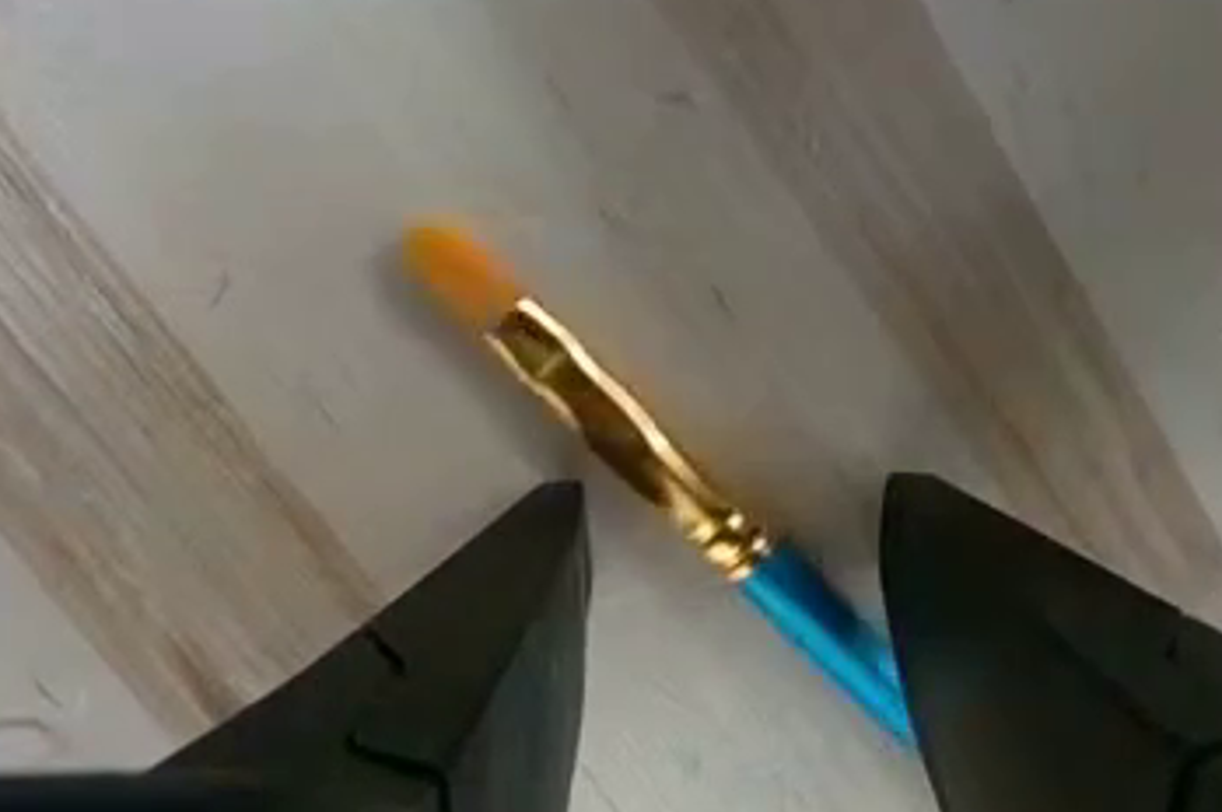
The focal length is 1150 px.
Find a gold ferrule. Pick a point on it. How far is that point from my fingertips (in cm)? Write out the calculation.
Where the fingertips would meet: pixel (760, 539), depth ≈ 10.9 cm
Gold ferrule: pixel (533, 341), depth ≈ 10.2 cm
Ahead = object depth - fingertip depth = 10.2 - 10.9 = -0.7 cm
Right of the fingertips ≈ -2.1 cm
Down from the fingertips ≈ -1.9 cm
Total distance = √(ahead² + right² + down²) = √((-0.7)² + (-2.1)² + (-1.9)²) = 2.9 cm
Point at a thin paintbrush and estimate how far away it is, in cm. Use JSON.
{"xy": [761, 561], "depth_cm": 10.7}
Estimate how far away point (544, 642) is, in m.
0.081
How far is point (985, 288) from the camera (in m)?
0.104
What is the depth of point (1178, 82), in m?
0.101
